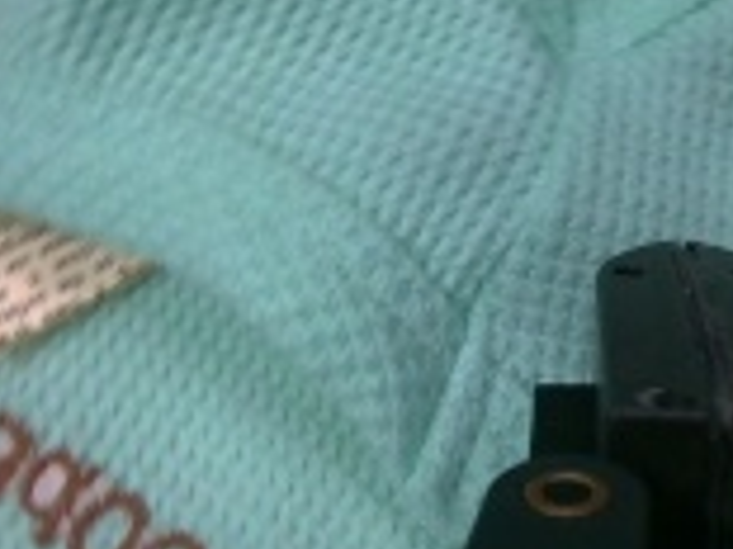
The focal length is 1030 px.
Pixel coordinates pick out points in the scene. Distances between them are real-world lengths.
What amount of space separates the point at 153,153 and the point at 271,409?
0.092ft

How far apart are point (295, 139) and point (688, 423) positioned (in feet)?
0.17

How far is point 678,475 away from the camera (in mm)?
70

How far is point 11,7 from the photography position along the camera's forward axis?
119 millimetres

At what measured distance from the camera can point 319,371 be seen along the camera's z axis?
0.10m

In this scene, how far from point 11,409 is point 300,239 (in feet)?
0.12

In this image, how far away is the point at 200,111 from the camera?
109 mm

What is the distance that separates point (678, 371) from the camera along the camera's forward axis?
0.07m

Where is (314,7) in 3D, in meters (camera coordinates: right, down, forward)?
(-0.005, -0.029, 0.112)

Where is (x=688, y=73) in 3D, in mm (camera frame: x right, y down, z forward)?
(34, -21, 104)

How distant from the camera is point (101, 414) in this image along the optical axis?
108mm

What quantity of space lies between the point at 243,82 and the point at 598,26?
0.04 m

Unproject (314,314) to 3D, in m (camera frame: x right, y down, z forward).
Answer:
(-0.004, 0.004, 0.098)

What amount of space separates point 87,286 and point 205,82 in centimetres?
2.4

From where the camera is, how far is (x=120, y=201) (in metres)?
0.11

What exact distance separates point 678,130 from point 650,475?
0.146ft

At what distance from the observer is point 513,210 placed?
0.10 metres

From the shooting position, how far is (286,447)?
0.330 ft
